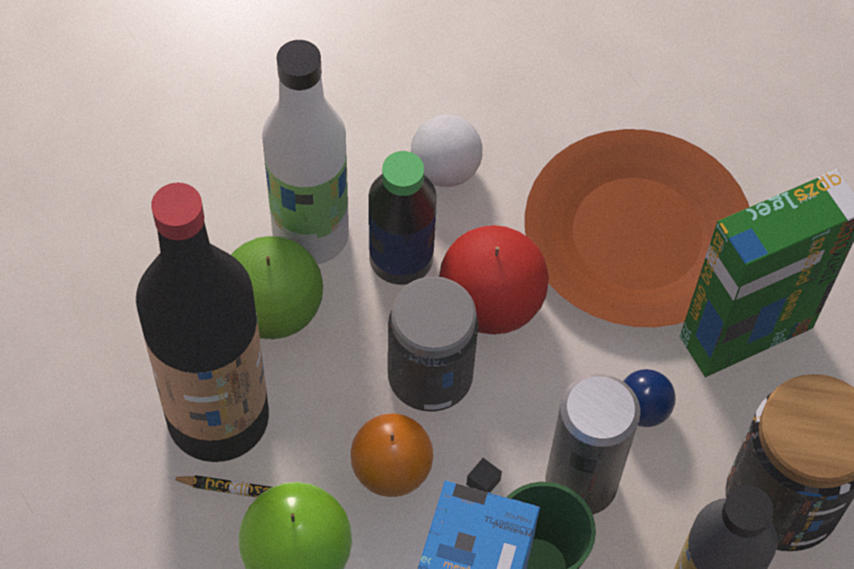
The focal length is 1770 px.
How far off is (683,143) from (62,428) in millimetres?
534

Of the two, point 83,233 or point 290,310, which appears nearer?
point 290,310

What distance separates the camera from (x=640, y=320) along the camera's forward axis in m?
1.339

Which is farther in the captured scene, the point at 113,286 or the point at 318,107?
the point at 113,286

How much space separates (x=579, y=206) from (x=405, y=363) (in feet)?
0.760

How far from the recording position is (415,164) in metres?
1.268

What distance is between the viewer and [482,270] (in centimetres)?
128.9

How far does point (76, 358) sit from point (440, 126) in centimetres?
32.9

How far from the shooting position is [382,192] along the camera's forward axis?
128.0 centimetres

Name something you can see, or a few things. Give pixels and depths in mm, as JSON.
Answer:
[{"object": "can", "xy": [593, 438], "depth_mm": 1163}]

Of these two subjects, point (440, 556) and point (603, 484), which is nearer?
point (440, 556)

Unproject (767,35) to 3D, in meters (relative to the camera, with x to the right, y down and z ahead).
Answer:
(0.286, -0.210, 1.489)

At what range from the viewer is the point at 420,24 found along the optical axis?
1486 mm

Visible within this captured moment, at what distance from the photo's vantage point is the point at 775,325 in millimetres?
1309

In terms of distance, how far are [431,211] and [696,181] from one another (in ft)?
0.787

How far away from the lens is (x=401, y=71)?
4.798 feet

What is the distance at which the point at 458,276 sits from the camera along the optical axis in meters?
1.297

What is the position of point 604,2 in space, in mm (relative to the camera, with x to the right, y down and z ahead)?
(151, -240, 1502)
